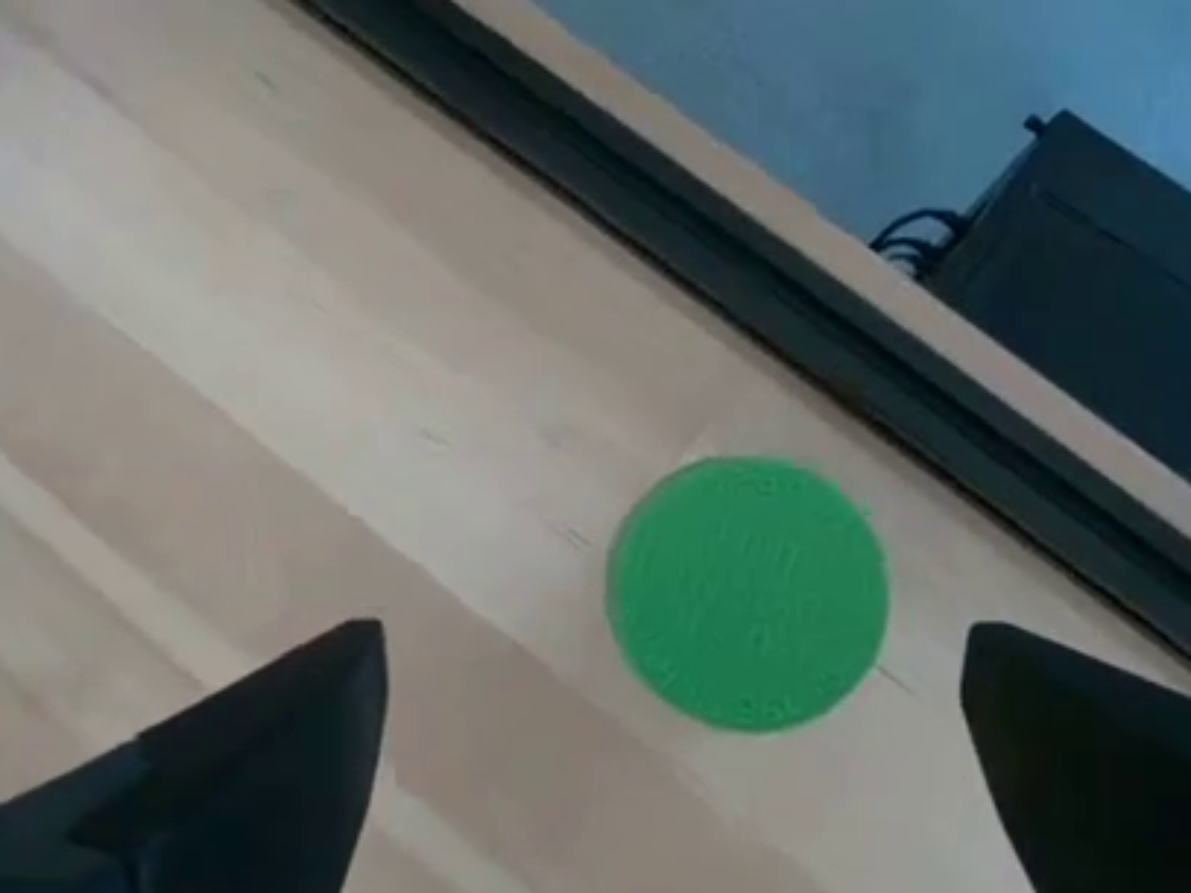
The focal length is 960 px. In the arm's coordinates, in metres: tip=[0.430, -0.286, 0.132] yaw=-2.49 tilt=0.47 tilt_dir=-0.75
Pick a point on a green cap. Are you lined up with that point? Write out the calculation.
Green cap: at (750, 589)
Spot straight below the gripper: (674, 670)
Gap right in the image ≈ 0.011 m
Gap up in the image ≈ 0.013 m
Image right, in the arm's axes = (cos(yaw), sin(yaw)) = (cos(-2.49), sin(-2.49)) = (-0.795, -0.606)
Image up, in the arm's axes = (-sin(yaw), cos(yaw)) = (0.606, -0.795)
Move = gap right × image right + gap up × image up = 0.011 × (-0.795, -0.606) + 0.013 × (0.606, -0.795) = (-0.001, -0.017) m
New position = tip + move = (0.430, -0.286) + (-0.001, -0.017) = (0.429, -0.303) m
Distance to move = √((-0.001)² + (-0.017)²) = 0.017 m
Lined up (within 0.02 m)? 0.017 < 0.02, so yes
